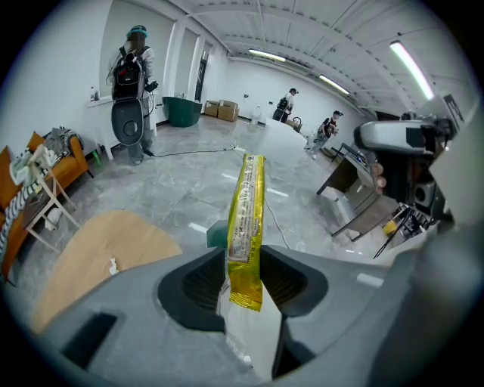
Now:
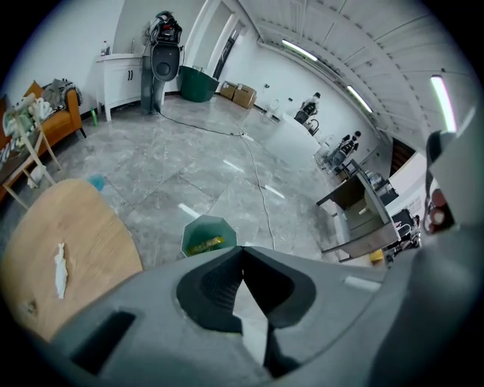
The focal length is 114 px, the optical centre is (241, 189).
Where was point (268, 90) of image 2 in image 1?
[247, 99]
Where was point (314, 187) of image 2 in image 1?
[312, 178]
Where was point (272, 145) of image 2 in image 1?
[264, 150]
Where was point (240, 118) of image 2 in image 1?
[229, 132]
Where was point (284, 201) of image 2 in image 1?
[286, 198]
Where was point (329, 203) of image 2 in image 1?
[328, 190]
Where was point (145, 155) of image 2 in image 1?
[154, 184]
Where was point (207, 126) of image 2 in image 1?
[201, 147]
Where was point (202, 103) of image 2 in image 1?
[191, 127]
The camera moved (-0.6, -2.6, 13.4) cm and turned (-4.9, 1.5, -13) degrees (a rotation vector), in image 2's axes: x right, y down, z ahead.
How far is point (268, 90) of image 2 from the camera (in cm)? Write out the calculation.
In image 1: (247, 99)
Lens distortion: too large to triangulate
Depth: about 382.1 cm
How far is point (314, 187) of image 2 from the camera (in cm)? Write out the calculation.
In image 1: (312, 178)
Lens distortion: too large to triangulate
Depth: about 189.1 cm
